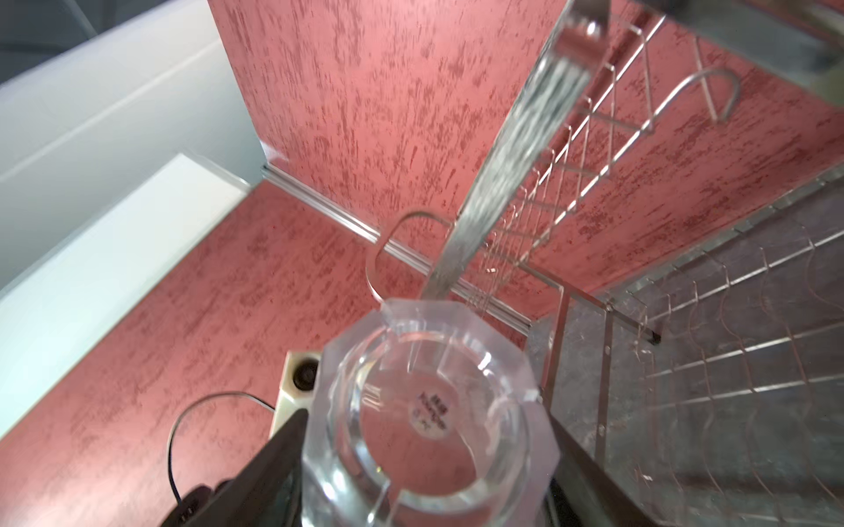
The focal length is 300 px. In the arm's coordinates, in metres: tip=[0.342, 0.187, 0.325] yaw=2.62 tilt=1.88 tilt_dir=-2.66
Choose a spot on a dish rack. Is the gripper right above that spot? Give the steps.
Dish rack: pixel (722, 445)
Where the gripper would land: below the picture
Error right in the picture: about 0.081 m
Error up in the picture: about 0.218 m
Picture right, in the arm's axes = (cos(yaw), sin(yaw)) = (cos(2.62), sin(2.62)) = (-0.867, 0.498)
Picture up, in the arm's axes = (-sin(yaw), cos(yaw)) = (-0.498, -0.867)
Move = error right * picture right + error up * picture up = 0.081 * (-0.867, 0.498) + 0.218 * (-0.498, -0.867) = (-0.179, -0.149) m
Target = tip + move = (0.342, 0.187) + (-0.179, -0.149) = (0.163, 0.038) m
Distance to move = sqrt((-0.179)^2 + (-0.149)^2) = 0.233 m
Lined up (within 0.02 m)? 0.233 >= 0.02, so no
